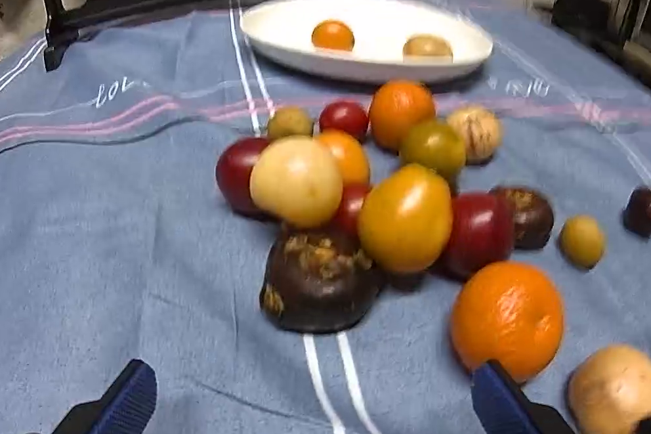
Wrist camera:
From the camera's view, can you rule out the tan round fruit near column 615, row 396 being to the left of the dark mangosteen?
Yes.
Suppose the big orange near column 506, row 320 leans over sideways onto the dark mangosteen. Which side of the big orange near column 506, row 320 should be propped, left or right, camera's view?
Left.
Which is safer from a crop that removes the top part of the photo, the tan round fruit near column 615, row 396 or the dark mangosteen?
The tan round fruit.
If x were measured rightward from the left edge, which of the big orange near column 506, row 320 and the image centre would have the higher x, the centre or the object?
The object.
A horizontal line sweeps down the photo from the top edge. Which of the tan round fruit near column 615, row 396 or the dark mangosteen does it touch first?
The dark mangosteen.
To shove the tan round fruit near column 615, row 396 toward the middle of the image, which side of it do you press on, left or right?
Right.
